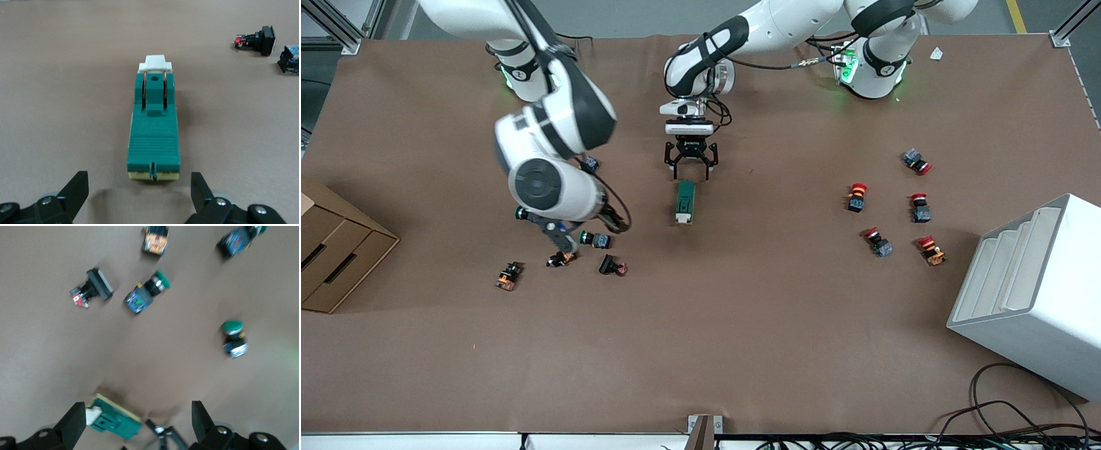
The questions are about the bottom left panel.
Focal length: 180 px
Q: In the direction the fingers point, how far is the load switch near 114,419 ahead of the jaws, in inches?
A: 6.7 inches.
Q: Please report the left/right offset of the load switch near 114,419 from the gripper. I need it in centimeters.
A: Left: 5.7 centimeters.
